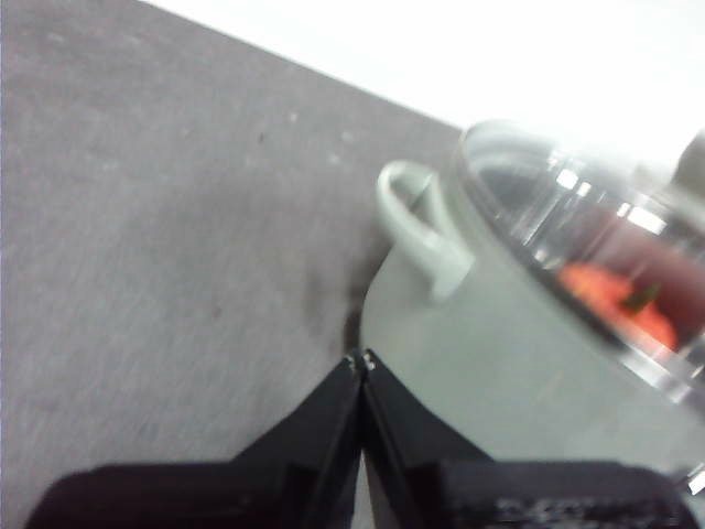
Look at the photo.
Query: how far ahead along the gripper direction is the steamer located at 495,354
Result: Still 64 mm.
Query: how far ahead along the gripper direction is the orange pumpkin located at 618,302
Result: Still 160 mm.
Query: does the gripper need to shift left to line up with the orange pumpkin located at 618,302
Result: No
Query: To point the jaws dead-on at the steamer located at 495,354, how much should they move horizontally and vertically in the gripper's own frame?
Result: The alignment correction needed for the steamer located at 495,354 in the gripper's frame is 55 mm to the right and 34 mm down.
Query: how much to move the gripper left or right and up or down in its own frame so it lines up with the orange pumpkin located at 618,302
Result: Go 155 mm to the right and 55 mm down.
